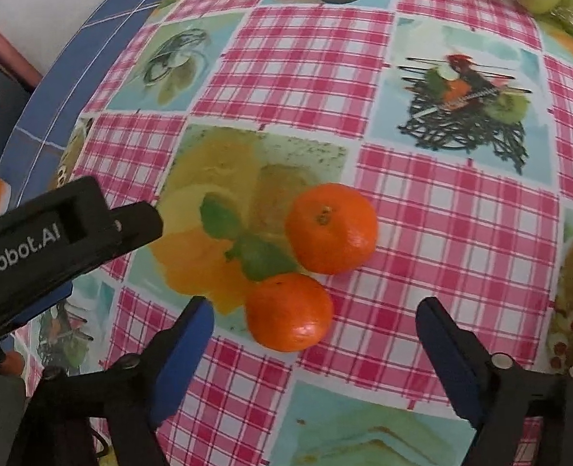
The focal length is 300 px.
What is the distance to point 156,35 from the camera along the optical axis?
24.5cm

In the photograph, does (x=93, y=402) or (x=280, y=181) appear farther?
(x=280, y=181)

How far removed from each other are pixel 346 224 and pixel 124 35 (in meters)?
0.378

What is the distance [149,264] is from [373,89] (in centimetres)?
17.6

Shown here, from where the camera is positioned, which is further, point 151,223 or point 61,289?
point 61,289

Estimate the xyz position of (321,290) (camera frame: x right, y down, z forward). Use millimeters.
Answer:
(14, 24, 122)

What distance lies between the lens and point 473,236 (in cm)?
12.7

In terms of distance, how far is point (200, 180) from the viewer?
17.7 cm

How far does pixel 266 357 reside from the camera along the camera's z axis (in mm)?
141

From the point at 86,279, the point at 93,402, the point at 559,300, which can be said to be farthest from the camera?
the point at 86,279

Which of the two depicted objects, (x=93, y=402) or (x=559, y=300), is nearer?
(x=93, y=402)

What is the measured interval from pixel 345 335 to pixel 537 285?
104mm

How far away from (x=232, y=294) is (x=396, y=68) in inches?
6.64

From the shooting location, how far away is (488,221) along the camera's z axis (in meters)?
0.126

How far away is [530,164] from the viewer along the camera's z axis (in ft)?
0.406

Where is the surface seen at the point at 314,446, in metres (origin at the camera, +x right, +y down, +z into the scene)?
(0.012, 0.108, 0.123)

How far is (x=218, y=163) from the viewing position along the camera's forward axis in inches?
6.94

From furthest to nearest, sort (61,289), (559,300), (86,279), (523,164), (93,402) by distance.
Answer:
(86,279)
(61,289)
(523,164)
(559,300)
(93,402)

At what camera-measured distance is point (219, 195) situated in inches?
6.72

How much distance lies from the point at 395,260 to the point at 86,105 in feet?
1.096

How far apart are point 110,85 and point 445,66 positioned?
12.13 inches

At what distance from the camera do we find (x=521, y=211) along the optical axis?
12.1 centimetres

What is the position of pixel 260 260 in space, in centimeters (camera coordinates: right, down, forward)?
(-1.4, 1.4, 15.4)
